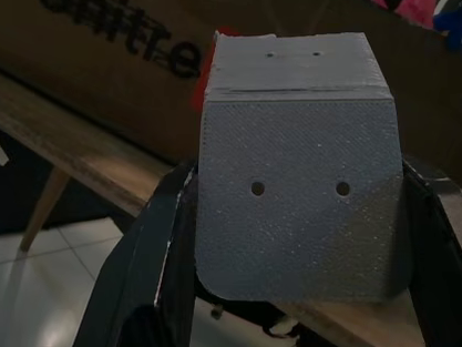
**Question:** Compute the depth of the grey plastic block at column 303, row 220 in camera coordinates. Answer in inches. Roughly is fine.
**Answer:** ~4 inches.

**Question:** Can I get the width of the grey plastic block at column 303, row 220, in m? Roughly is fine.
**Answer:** ~0.04 meters.

